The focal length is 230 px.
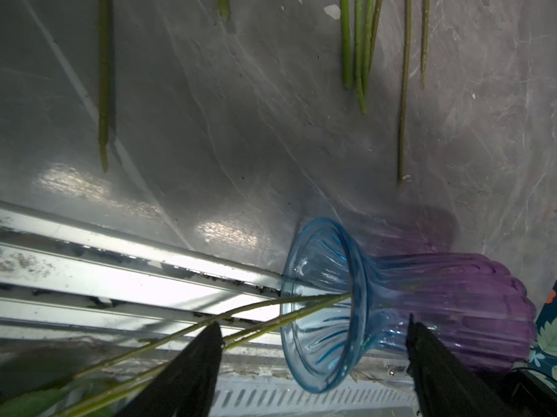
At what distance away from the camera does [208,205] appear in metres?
0.171

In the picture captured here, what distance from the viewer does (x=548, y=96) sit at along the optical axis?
0.253m

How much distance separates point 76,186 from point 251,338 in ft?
0.511

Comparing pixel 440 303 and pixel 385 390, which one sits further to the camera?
pixel 385 390

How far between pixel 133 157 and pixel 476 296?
0.880 feet

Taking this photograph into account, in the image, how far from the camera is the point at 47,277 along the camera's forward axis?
0.157 meters

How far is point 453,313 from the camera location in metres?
0.166

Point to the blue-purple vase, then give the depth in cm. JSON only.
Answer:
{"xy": [453, 295], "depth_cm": 17.0}

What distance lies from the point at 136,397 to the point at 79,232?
12.0cm

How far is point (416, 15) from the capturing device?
17.6 cm

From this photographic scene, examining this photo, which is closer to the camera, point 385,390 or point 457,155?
point 457,155

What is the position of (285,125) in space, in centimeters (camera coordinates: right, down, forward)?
(0.6, -5.7, 17.1)

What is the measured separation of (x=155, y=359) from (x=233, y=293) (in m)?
0.066

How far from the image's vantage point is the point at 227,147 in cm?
16.4

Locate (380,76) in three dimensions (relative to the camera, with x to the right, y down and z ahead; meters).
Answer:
(0.085, -0.103, 0.181)

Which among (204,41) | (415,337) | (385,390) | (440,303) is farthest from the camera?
(385,390)

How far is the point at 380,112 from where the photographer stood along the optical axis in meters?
0.190

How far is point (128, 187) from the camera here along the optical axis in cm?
15.5
